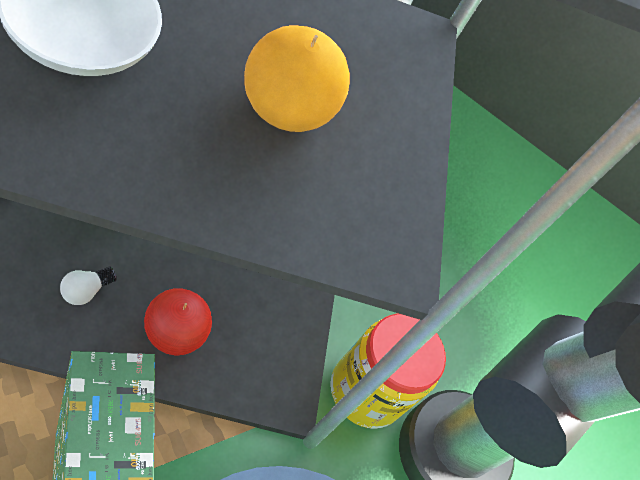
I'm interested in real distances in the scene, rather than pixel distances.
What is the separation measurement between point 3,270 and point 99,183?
0.31 meters

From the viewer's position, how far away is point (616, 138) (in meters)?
0.42

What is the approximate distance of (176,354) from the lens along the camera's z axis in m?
0.81

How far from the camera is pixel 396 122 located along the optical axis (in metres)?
0.69

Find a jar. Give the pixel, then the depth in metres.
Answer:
(399,384), 0.784 metres

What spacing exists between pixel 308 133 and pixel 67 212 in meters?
0.20

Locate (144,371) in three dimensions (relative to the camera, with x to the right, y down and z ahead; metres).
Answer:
(-0.130, 0.098, 0.619)

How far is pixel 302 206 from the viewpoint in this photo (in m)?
0.61

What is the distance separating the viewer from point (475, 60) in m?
1.14

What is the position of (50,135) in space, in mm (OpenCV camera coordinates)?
(-186, -72, 577)

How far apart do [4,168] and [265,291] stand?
39.8 centimetres

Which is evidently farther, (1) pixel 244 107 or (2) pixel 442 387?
(2) pixel 442 387

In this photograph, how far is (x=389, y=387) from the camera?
793mm

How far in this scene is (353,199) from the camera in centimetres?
63.4

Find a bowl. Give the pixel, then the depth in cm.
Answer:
(83, 32), 62.6 cm

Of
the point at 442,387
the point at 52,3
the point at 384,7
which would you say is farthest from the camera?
the point at 442,387

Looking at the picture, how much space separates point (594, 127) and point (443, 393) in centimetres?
44.6

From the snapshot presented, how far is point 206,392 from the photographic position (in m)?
0.83

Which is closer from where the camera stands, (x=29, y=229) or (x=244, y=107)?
(x=244, y=107)
